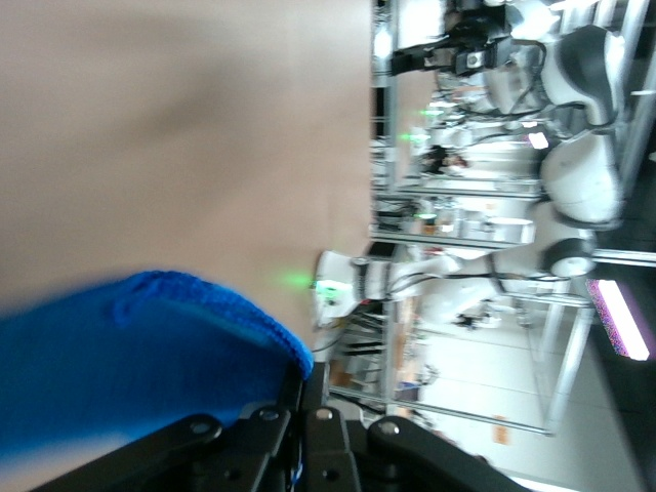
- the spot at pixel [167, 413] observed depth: 20.6 centimetres
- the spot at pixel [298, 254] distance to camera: 96.3 centimetres
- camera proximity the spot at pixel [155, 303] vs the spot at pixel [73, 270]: the spot at pixel [155, 303]
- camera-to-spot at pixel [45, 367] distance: 20.4 centimetres
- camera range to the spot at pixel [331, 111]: 109.8 centimetres
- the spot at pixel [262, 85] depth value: 72.6 centimetres
